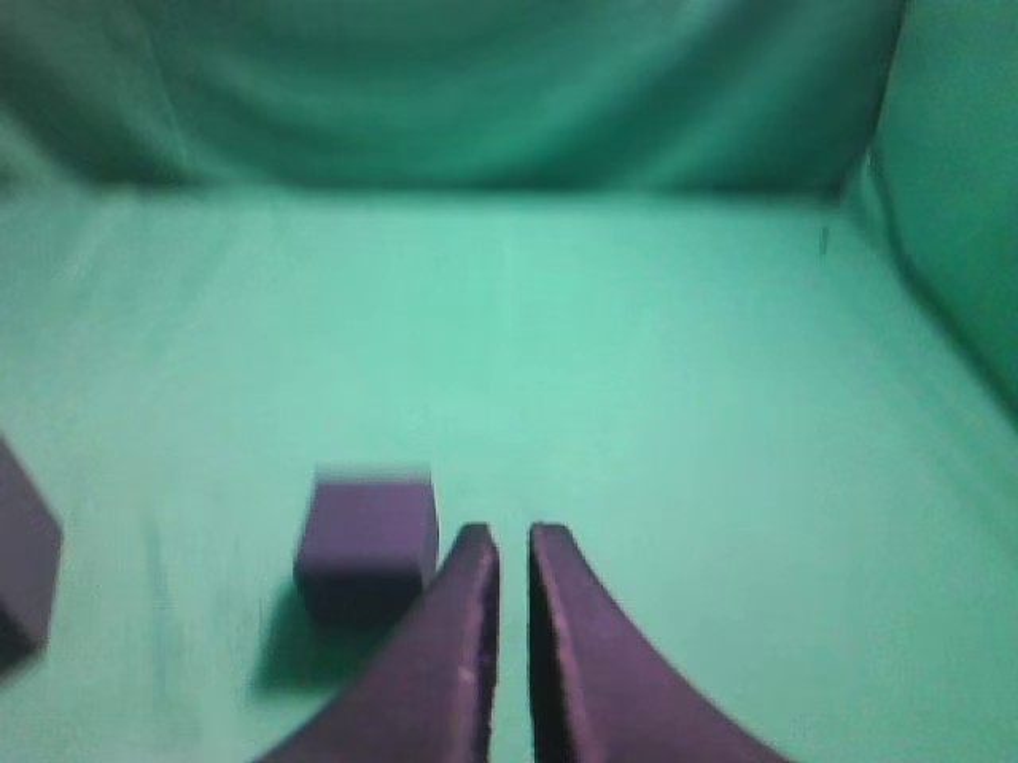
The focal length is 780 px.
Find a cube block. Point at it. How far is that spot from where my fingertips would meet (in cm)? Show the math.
Where the fingertips would meet: pixel (505, 516), depth ~ 12.1 cm
Cube block: pixel (368, 549), depth ~ 33.4 cm
Forward = object depth - fingertip depth = 33.4 - 12.1 = 21.3 cm
Right of the fingertips ~ -6.1 cm
Down from the fingertips ~ 5.9 cm
Distance = sqrt(forward**2 + right**2 + down**2) = sqrt(21.3**2 + (-6.1)**2 + 5.9**2) = 22.9 cm
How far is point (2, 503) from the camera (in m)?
0.33
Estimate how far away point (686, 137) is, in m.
0.68
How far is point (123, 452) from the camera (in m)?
0.47
